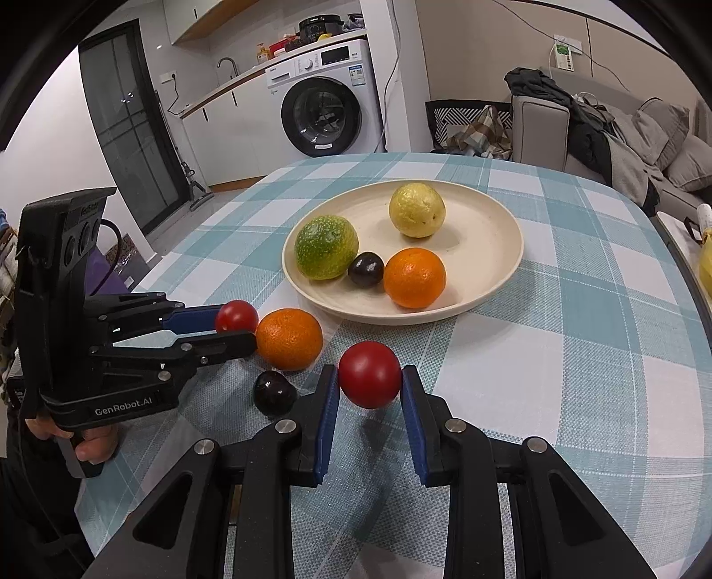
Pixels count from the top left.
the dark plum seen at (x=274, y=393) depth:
12.6 cm
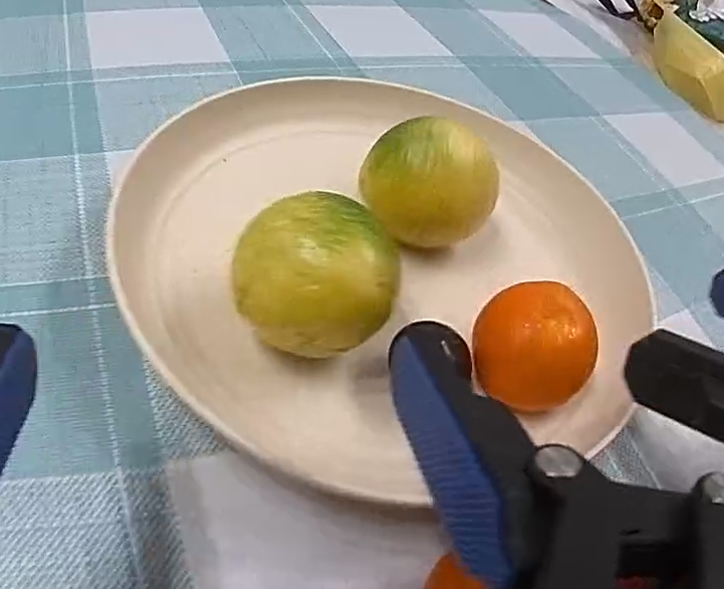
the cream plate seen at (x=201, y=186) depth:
23.8 cm
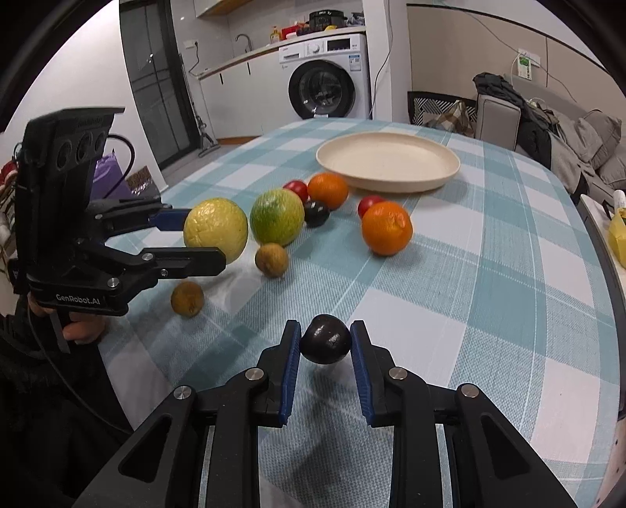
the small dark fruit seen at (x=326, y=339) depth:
10.7 cm
